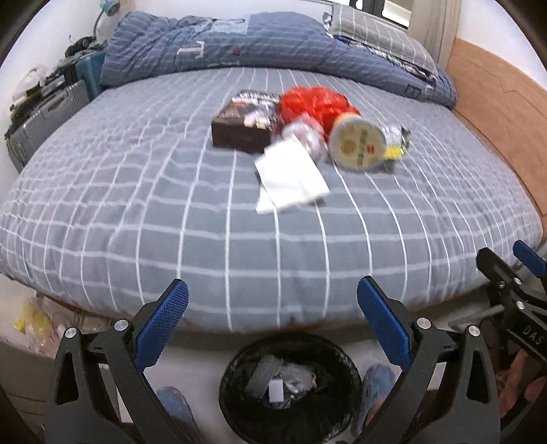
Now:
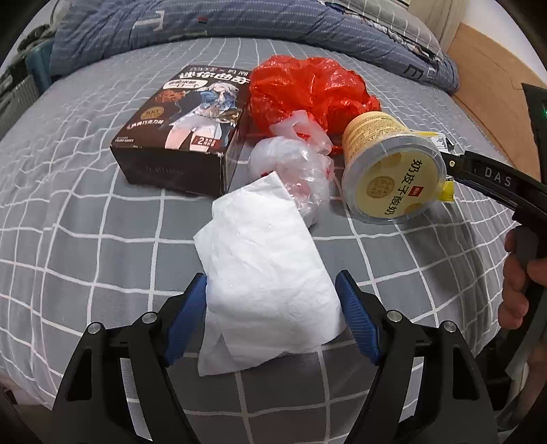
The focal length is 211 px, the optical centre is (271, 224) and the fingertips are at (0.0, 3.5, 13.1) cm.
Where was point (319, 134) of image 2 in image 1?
[316, 123]
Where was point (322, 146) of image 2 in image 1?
[317, 129]
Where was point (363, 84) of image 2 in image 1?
[346, 101]
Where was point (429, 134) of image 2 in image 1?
[390, 124]
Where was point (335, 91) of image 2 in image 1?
[326, 104]
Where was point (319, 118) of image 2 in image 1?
[318, 117]
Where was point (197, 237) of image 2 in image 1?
[257, 163]
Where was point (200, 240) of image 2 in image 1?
[258, 165]
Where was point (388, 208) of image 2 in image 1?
[357, 161]
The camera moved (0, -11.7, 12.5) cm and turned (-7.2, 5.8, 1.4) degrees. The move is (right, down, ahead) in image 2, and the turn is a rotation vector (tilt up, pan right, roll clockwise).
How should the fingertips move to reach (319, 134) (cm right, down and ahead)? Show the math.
Match in image 1: (316, 123)
Lens distortion: too large to triangulate
Estimated depth ≈ 14.3 cm
Right of the camera ≈ 3.6 cm
Down from the camera ≈ -6.7 cm
From the fingertips = (right, down, depth) − fingertips = (3.6, -6.7, 14.3) − (0.0, 3.5, 13.1) = (3.6, -10.2, 1.2) cm
Would closing now pinch that exact spot? no
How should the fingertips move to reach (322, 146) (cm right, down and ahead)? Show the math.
Match in image 1: (317, 129)
Lens distortion: too large to triangulate
Estimated depth ≈ 14.1 cm
Right of the camera ≈ 3.7 cm
Down from the camera ≈ -5.6 cm
From the fingertips = (right, down, depth) − fingertips = (3.7, -5.6, 14.1) − (0.0, 3.5, 13.1) = (3.7, -9.1, 1.0) cm
Would closing now pinch that exact spot? no
